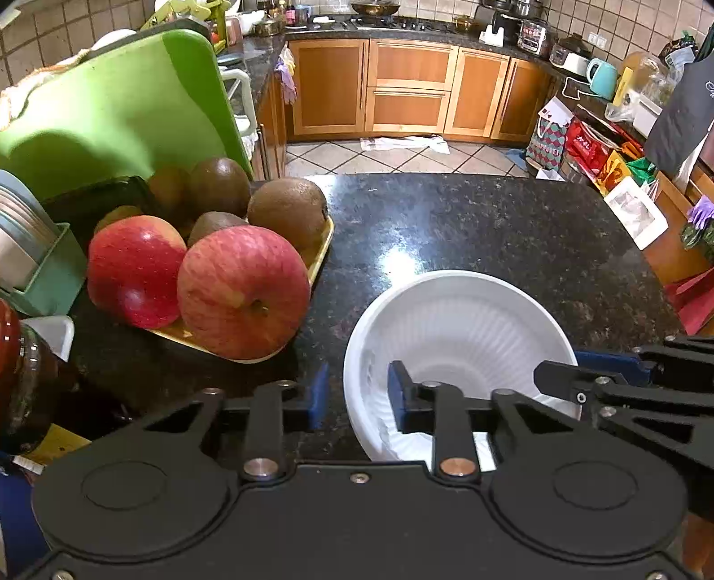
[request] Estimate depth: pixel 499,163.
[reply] Looks like 89.4 in.
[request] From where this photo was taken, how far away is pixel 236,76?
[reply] 12.6 in or so.
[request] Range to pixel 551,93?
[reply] Around 73.1 in.
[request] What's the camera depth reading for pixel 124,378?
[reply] Estimated at 7.9 in.
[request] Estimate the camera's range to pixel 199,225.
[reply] Somewhere near 8.6 in.
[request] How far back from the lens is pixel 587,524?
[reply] Maybe 1.4 in.
